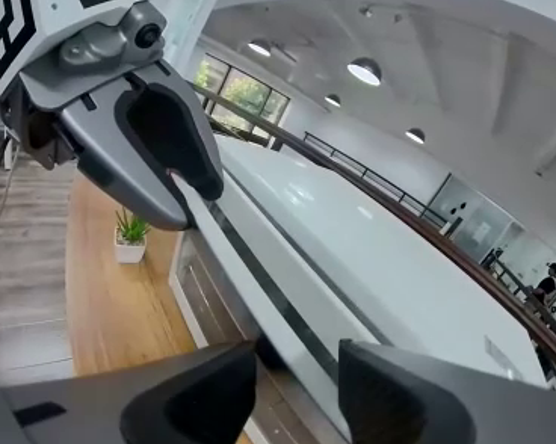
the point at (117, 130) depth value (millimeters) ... 111
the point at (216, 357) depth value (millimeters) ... 72
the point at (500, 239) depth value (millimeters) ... 3890
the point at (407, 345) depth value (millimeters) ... 100
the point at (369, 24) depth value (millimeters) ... 2995
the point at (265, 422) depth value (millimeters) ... 198
